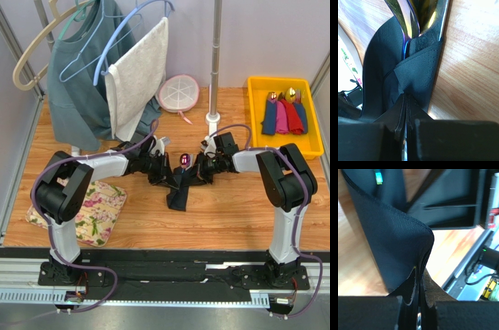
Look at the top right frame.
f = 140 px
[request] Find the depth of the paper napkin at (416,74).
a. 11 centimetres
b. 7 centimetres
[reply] a. 11 centimetres
